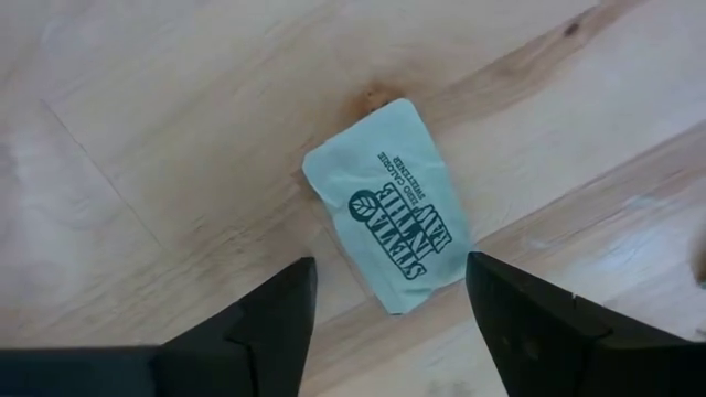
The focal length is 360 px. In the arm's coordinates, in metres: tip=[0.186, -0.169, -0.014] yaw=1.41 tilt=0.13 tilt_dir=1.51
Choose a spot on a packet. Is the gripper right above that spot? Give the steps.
Packet: at (388, 206)
Spot straight below the gripper: (389, 264)
Error right in the picture ≈ -0.003 m
Error up in the picture ≈ 0.022 m
Picture right, in the arm's axes = (cos(yaw), sin(yaw)) = (cos(1.41), sin(1.41)) = (0.160, 0.987)
Picture up, in the arm's axes = (-sin(yaw), cos(yaw)) = (-0.987, 0.160)
Move = error right × picture right + error up × picture up = -0.003 × (0.160, 0.987) + 0.022 × (-0.987, 0.160) = (-0.022, 0.001) m
New position = tip + move = (0.186, -0.169) + (-0.022, 0.001) = (0.164, -0.168) m
Length of the move = √((-0.022)² + 0.001²) = 0.022 m
Lined up (within 0.02 m)? 0.022 ≥ 0.02, so no
